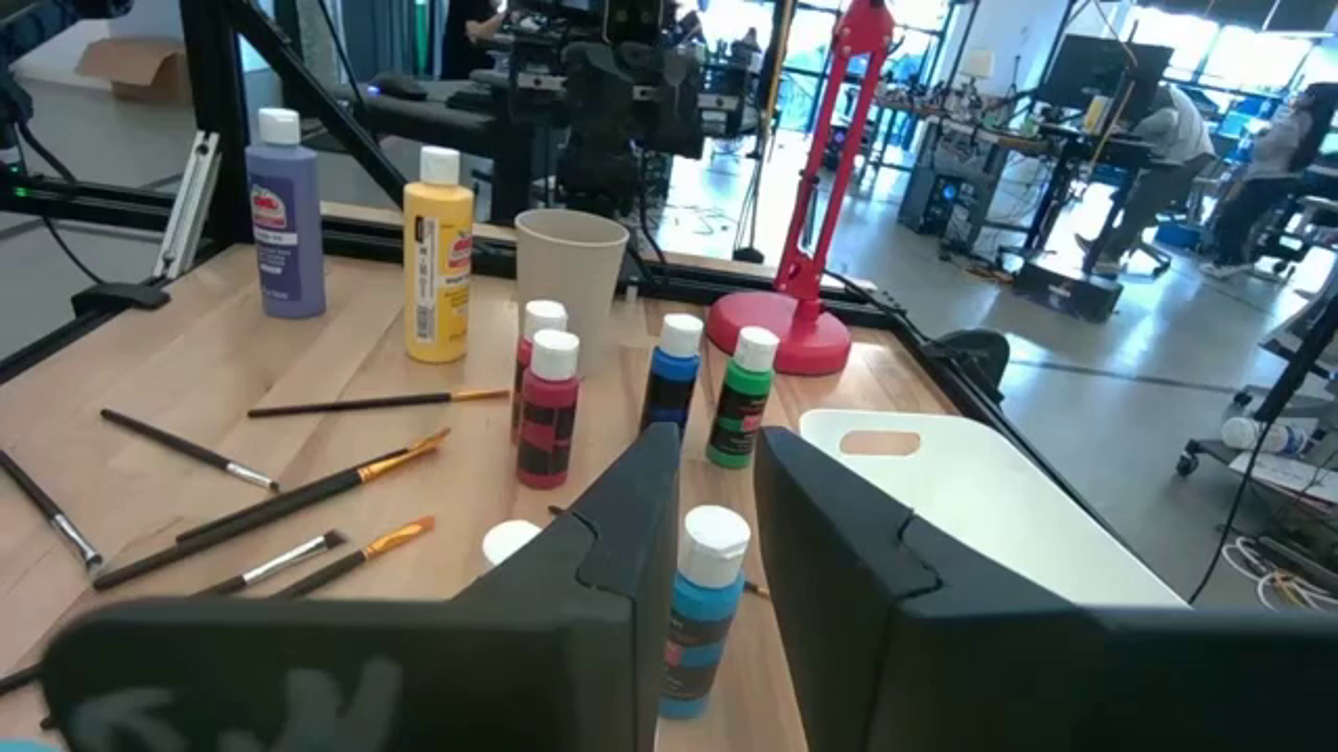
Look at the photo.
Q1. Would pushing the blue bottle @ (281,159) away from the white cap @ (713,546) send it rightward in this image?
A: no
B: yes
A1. A

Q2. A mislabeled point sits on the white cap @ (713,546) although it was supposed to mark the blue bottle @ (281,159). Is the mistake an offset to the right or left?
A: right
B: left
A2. A

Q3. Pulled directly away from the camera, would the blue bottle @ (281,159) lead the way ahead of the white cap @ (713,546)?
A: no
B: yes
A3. B

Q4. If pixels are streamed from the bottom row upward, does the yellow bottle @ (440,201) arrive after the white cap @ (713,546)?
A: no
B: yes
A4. B

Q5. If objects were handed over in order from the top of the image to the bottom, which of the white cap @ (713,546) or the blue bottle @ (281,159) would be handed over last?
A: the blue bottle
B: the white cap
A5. B

